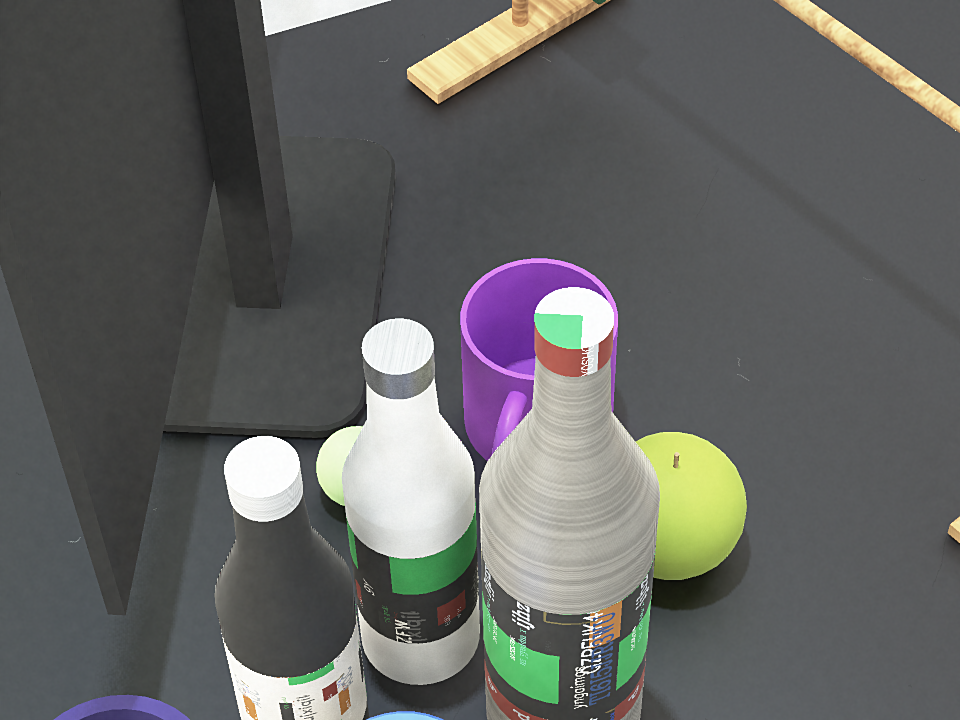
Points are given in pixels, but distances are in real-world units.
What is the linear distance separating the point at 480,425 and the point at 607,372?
29.9 cm

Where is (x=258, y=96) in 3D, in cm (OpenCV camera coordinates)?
(-11.4, -13.5, 105.2)

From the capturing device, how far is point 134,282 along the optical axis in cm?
90.6

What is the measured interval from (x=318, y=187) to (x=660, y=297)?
0.702 ft

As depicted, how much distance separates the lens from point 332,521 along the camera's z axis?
1076mm

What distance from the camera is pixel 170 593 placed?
1050 millimetres

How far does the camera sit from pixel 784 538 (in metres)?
1.064

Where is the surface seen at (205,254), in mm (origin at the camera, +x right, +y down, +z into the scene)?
(-158, -61, 1180)

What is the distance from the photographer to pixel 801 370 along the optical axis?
1.133m

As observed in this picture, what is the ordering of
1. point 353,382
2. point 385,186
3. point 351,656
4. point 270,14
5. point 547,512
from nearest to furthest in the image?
point 547,512, point 351,656, point 353,382, point 385,186, point 270,14

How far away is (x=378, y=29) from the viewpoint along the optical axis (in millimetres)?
1310

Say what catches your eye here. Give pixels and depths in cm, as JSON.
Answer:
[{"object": "bottle", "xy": [568, 535], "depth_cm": 82.8}]

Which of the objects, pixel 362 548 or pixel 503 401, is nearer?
pixel 362 548

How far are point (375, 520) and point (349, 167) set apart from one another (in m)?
0.366

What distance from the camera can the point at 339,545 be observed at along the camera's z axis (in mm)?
1067

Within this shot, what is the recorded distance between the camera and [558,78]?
127.9 centimetres

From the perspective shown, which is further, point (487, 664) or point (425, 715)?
point (487, 664)

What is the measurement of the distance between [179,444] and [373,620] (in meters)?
0.187
